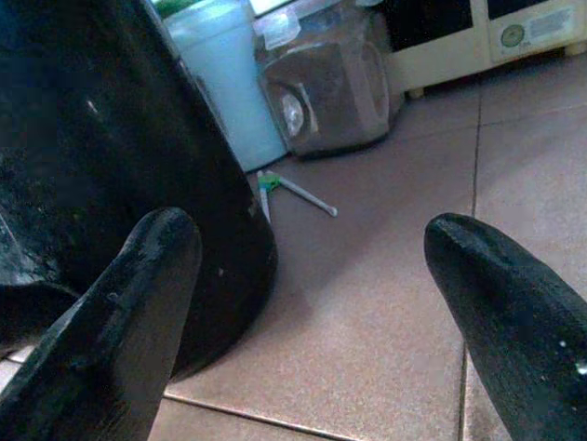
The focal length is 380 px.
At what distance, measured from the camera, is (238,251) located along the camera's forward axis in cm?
21.7

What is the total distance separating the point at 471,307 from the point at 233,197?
0.16 m

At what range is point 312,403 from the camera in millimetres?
164

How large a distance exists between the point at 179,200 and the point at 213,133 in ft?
0.16

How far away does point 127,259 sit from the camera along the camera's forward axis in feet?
0.24

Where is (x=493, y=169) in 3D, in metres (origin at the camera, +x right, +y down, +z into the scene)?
(0.142, -0.036, 0.263)

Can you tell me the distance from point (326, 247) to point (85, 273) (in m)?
0.15

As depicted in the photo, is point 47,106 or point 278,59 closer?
point 47,106

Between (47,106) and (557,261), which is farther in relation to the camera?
(557,261)

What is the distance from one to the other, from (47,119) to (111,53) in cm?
4.1

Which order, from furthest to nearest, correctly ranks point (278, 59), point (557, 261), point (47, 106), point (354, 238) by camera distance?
point (278, 59), point (354, 238), point (557, 261), point (47, 106)

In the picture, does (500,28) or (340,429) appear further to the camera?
(500,28)

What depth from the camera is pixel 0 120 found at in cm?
14.5

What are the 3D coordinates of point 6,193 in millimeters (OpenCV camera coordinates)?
(-119, -11, 155)

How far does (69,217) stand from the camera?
0.529 ft

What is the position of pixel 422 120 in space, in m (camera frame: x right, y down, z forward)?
(0.134, -0.104, 0.387)

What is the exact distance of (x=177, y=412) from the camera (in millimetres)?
189

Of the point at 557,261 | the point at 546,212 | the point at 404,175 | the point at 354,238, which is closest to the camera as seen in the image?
the point at 557,261

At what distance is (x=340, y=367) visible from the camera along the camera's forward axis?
0.570ft

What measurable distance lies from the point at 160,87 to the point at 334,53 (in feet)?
0.65

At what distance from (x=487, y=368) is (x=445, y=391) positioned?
8.4cm

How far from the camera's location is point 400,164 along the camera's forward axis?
0.32 meters

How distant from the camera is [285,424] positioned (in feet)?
0.53
